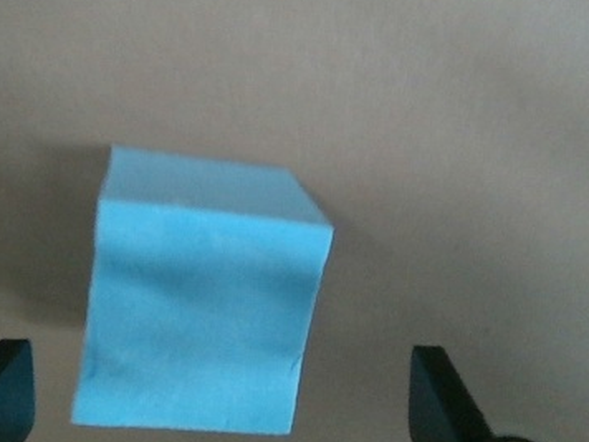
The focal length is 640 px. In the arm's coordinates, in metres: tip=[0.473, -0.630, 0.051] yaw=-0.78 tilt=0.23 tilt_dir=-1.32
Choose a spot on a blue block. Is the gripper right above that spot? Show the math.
Blue block: pixel (201, 292)
Spot straight below the gripper: (223, 383)
Offset right in the picture: about -0.005 m
Offset up in the picture: about 0.028 m
Picture right, in the arm's axes = (cos(yaw), sin(yaw)) = (cos(-0.78), sin(-0.78)) = (0.711, -0.703)
Picture up, in the arm's axes = (-sin(yaw), cos(yaw)) = (0.703, 0.711)
Move = offset right * picture right + offset up * picture up = -0.005 * (0.711, -0.703) + 0.028 * (0.703, 0.711) = (0.016, 0.023) m
New position = tip + move = (0.473, -0.630) + (0.016, 0.023) = (0.489, -0.607) m
Distance to move = sqrt(0.016^2 + 0.023^2) = 0.028 m
Lined up (within 0.02 m)? 0.028 >= 0.02, so no
